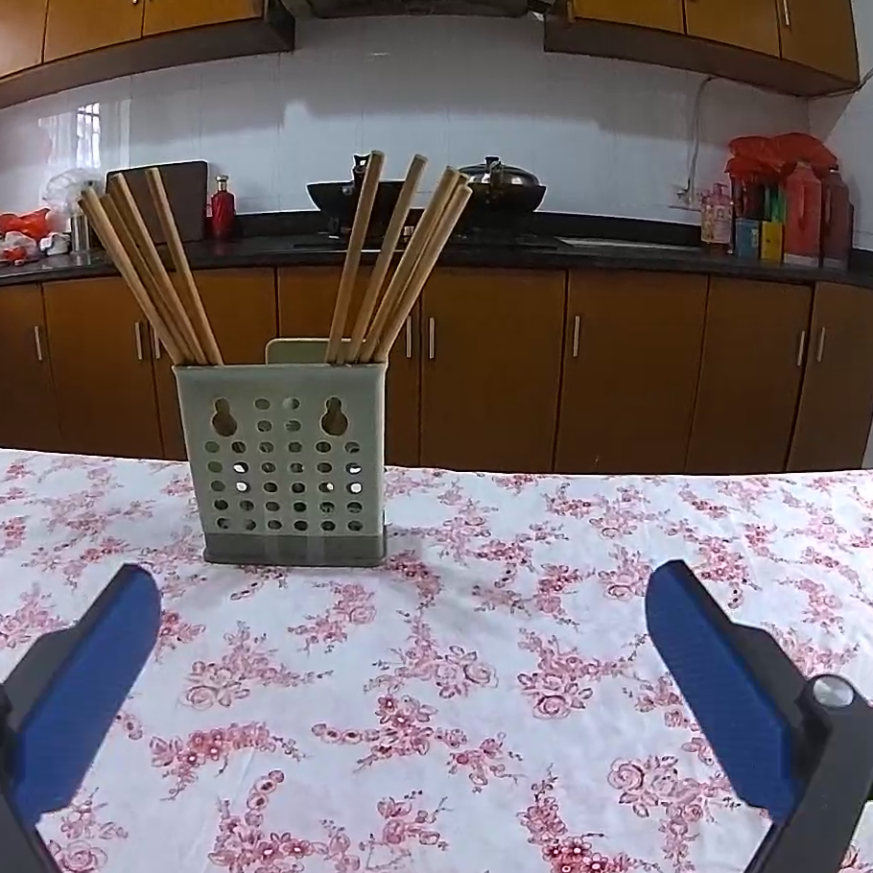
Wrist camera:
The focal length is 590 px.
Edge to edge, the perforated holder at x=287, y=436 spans 5.0 in.
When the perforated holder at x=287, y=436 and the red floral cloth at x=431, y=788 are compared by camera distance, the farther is the perforated holder.
